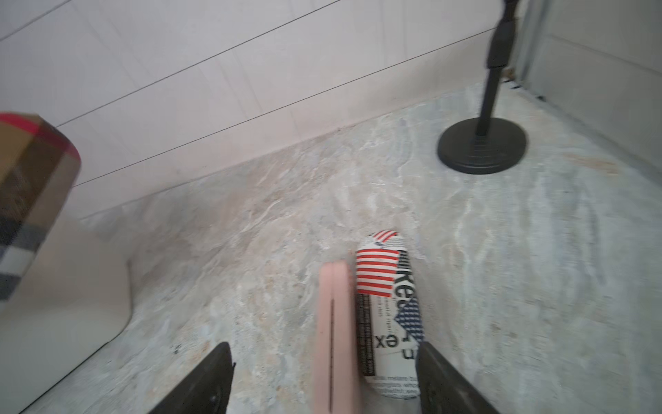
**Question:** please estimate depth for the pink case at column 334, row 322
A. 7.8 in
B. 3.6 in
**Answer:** A

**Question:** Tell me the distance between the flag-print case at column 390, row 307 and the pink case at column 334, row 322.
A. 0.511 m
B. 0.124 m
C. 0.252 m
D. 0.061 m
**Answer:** D

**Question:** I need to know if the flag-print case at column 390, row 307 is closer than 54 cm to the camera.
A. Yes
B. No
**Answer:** A

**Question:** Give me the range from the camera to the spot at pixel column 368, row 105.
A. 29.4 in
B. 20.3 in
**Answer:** B

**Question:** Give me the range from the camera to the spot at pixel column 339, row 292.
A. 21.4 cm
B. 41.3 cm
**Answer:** A

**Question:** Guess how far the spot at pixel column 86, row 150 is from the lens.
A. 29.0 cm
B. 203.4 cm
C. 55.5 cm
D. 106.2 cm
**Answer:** C

